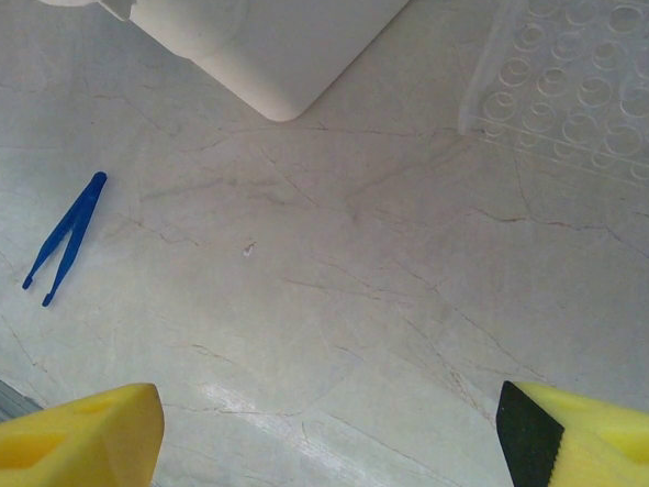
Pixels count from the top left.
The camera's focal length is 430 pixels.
From where the picture was taken, the spot at pixel x=272, y=267 is about 11 inches away.
The spot at pixel x=76, y=312 lies at a distance from the spot at pixel x=226, y=117 of about 7 inches.
Between the spot at pixel x=76, y=312 and the spot at pixel x=85, y=435, the nearer to the camera turns out to be the spot at pixel x=85, y=435.
The estimated depth of the spot at pixel x=25, y=175 from the camera is 14 inches.
From the lens, the spot at pixel x=137, y=294 is about 12 inches away.
The estimated depth of the spot at pixel x=226, y=117 from the camera is 12 inches.
From the viewpoint of this photo, the spot at pixel x=233, y=445 is 10 inches away.
